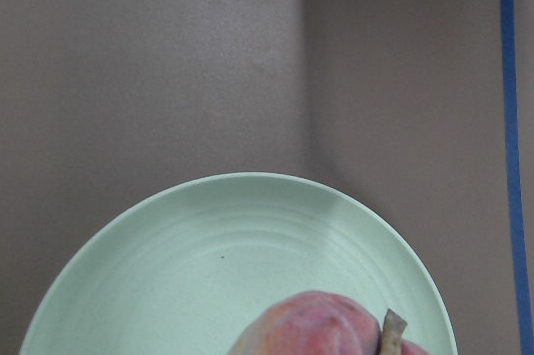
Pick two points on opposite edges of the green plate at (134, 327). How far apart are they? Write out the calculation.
True size ≈ 20.2 cm
Edge pixels: (45, 296), (432, 285)
Size in pixels = sqrt((432 - 45)^2 + (296 - 285)^2) = 387 px
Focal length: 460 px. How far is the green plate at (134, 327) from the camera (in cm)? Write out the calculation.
Depth = focal length * true size / size in pixels = 460 * 20.2 / 387 = 24.0 cm
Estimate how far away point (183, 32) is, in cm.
28.5
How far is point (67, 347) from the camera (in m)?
0.23
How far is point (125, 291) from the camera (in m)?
0.25
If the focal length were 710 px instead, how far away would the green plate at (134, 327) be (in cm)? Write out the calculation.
Depth = focal length * true size / size in pixels = 710 * 20.2 / 387 = 37.1 cm
